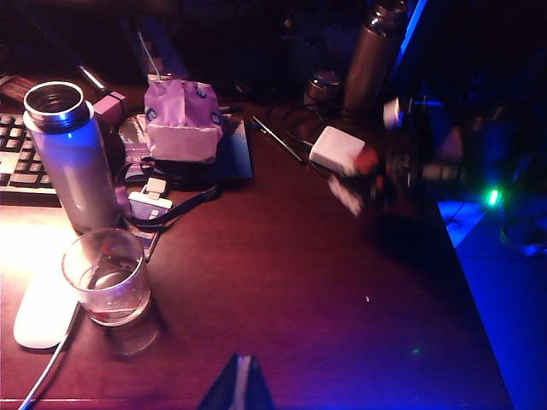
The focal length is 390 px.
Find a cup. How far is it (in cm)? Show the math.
Location: (103, 264)
Edges: (86, 233), (137, 317)
Size in the image = sqrt((137 - 86)^2 + (317 - 233)^2) = 98 px
Physical size ≈ 11.2 cm
Depth = focal length * physical size / size in the image = 390 * 11.2 / 98 = 44.6 cm
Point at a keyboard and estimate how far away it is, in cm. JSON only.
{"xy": [23, 175], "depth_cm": 53.9}
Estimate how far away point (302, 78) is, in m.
0.807
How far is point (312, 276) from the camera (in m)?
0.536
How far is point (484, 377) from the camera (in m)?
0.480
